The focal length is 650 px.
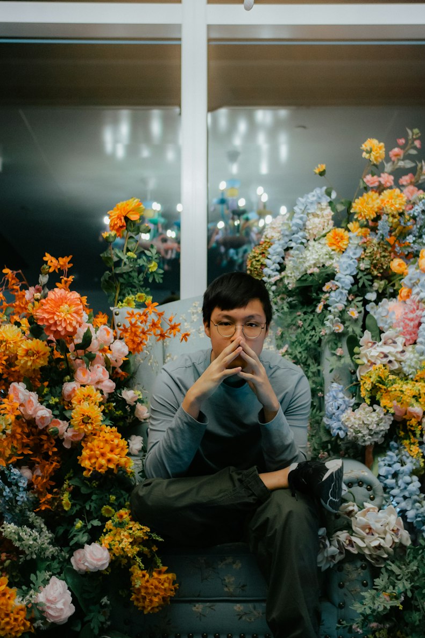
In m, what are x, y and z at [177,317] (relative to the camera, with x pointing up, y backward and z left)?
(0.01, -2.55, 0.13)

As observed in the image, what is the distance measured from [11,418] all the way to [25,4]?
91.8 inches

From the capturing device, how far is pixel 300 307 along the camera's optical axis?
247 centimetres

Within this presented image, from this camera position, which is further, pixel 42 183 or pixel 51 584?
pixel 42 183

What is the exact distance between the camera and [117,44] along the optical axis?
327 centimetres

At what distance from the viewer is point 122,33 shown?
10.5ft

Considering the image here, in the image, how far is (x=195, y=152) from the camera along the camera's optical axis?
3062 mm

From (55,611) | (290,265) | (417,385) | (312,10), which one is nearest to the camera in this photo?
(55,611)

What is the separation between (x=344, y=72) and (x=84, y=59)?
132 centimetres

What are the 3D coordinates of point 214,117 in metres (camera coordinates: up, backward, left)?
(1.00, -3.19, -0.01)

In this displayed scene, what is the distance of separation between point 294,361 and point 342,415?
417mm

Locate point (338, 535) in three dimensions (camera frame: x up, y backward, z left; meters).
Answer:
(-0.54, -1.65, -0.31)

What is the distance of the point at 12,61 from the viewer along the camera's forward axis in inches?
129

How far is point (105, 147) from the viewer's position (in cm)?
318

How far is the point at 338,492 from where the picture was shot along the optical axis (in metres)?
1.63

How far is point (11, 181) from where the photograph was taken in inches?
124

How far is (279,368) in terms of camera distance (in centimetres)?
200

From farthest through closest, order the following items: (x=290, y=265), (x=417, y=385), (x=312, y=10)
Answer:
(x=312, y=10) → (x=290, y=265) → (x=417, y=385)

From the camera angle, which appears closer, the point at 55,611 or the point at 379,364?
the point at 55,611

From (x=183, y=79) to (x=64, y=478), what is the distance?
82.3 inches

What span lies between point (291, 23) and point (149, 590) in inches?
103

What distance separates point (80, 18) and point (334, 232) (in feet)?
5.72
